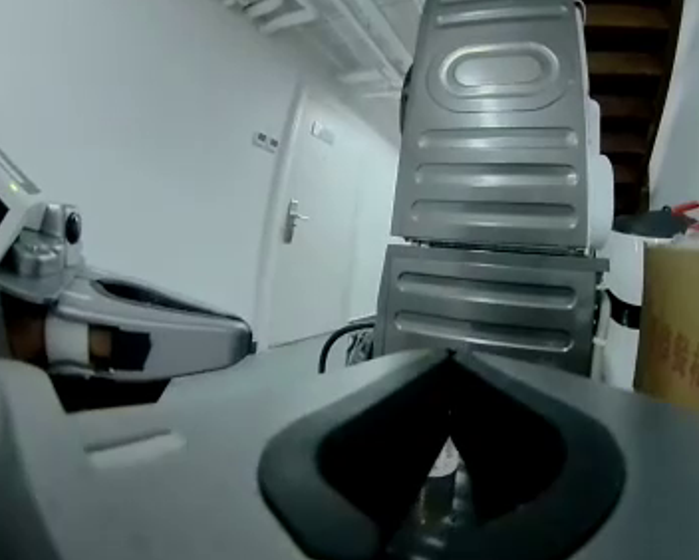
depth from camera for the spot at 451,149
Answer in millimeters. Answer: Roughly 629 millimeters from the viewpoint.
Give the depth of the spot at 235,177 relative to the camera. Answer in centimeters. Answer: Roughly 191 centimeters.
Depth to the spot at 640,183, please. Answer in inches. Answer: It's 54 inches away.
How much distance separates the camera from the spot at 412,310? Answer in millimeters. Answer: Approximately 706 millimeters.
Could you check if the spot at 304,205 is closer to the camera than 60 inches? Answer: no
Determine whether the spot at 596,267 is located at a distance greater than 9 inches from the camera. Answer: yes
